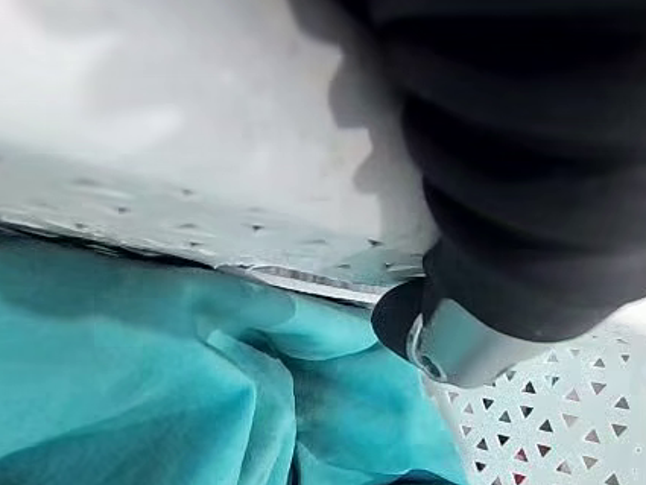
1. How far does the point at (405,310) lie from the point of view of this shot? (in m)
0.110 m
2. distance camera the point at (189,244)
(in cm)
9.6 cm
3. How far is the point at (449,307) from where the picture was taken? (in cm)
8.8 cm
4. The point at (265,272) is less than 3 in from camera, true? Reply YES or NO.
NO
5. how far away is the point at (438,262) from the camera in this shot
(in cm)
8.4 cm
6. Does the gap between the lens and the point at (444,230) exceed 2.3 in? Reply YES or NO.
YES
